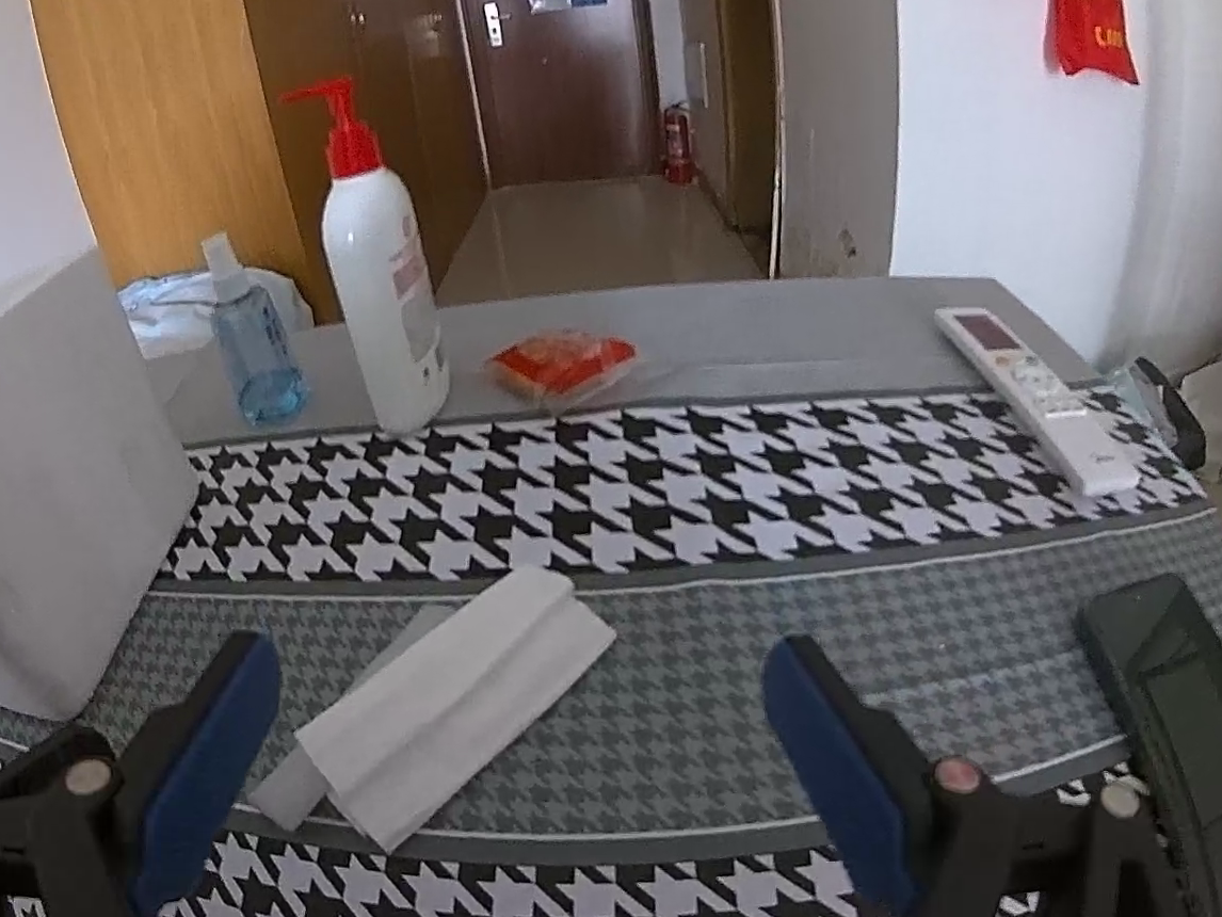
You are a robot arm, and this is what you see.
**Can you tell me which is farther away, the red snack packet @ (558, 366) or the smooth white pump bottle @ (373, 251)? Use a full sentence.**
Checking the red snack packet @ (558, 366) against the smooth white pump bottle @ (373, 251), the farther from the camera turns out to be the red snack packet.

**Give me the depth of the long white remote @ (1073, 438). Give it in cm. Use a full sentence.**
Along the camera's viewing axis, the long white remote @ (1073, 438) is 26 cm out.

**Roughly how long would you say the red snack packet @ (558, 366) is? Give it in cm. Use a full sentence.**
The true length of the red snack packet @ (558, 366), not its pixel size, is 9 cm.

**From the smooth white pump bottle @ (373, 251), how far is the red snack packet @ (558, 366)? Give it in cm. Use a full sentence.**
The estimated distance from the red snack packet @ (558, 366) to the smooth white pump bottle @ (373, 251) is 12 cm.

